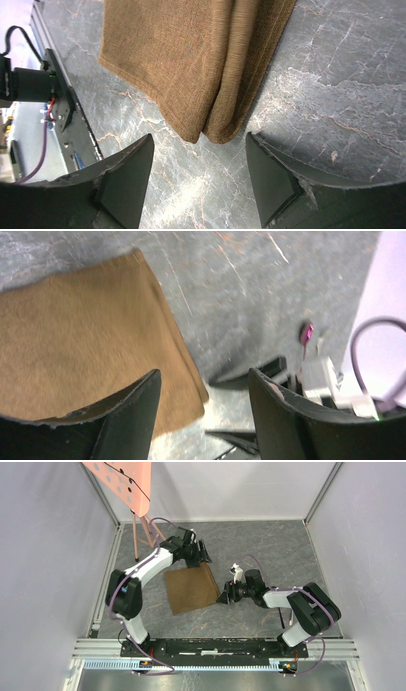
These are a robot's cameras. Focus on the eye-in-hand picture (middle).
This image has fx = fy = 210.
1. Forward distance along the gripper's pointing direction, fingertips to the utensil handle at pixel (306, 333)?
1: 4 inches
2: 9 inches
2
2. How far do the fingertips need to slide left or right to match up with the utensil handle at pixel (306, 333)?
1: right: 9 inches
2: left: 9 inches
1
